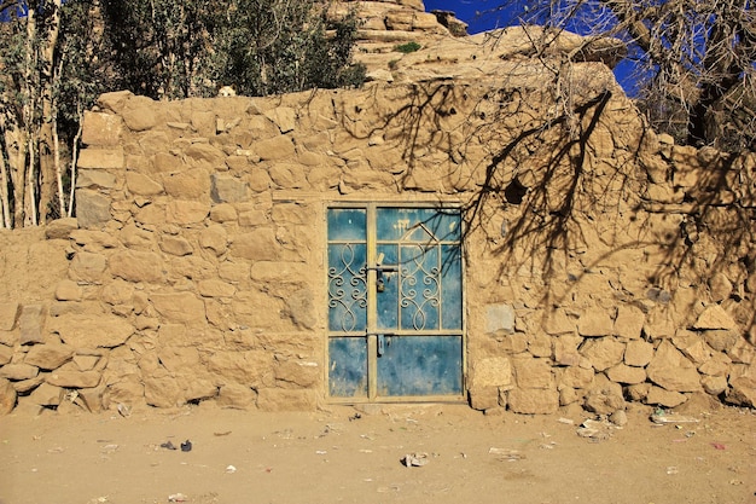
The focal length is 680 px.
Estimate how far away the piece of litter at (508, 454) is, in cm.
419.5
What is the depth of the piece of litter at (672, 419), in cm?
476.4
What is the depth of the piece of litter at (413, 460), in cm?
397.3
